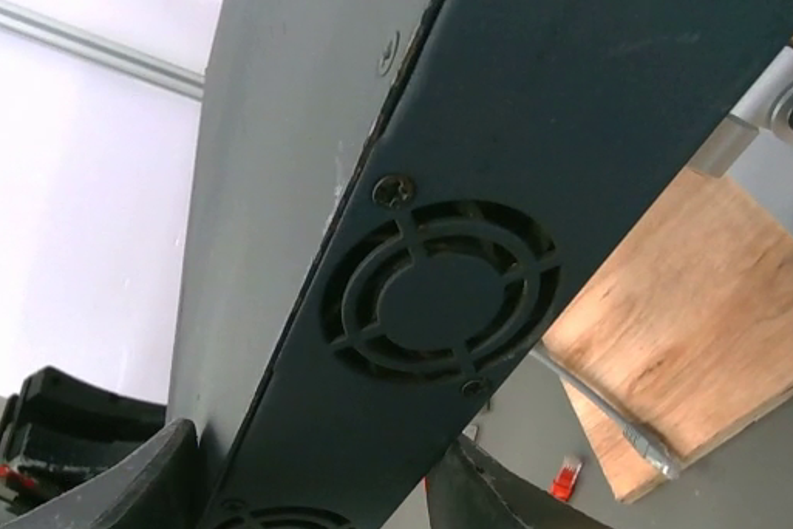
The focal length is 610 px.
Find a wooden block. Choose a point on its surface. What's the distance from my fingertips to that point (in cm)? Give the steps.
Where the fingertips would meet: at (315, 431), depth ≈ 14.9 cm
Wooden block: at (696, 327), depth ≈ 36.2 cm
Ahead = object depth − fingertip depth = 36.2 − 14.9 = 21.3 cm
Right of the fingertips ≈ 22.4 cm
Down from the fingertips ≈ -3.3 cm
Distance = √(ahead² + right² + down²) = √(21.3² + 22.4² + (-3.3)²) = 31.1 cm
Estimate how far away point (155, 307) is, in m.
0.936
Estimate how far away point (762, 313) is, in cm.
32.7
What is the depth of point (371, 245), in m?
0.084
